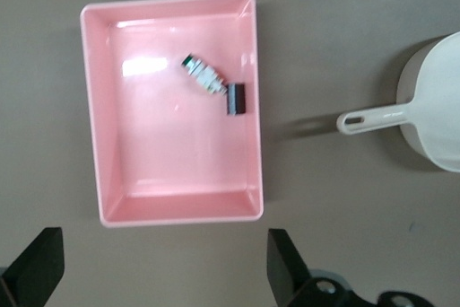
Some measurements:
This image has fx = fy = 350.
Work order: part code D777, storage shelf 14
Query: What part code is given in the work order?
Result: The part code in the work order is D777.
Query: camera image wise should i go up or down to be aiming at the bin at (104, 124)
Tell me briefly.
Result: Up.
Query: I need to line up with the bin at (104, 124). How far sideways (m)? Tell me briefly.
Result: Just about 0.117 m left.
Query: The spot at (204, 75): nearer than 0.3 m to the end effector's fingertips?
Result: Nope
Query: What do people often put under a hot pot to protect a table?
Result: A trivet
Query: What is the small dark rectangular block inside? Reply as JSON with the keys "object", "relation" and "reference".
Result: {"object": "small dark rectangular block", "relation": "in", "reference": "pink tray"}
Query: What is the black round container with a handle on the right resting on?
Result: The round container with a handle is white, not black, and it is resting on a grey surface.
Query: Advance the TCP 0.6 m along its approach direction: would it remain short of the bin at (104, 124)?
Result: Nope
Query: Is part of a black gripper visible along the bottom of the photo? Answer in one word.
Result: Yes
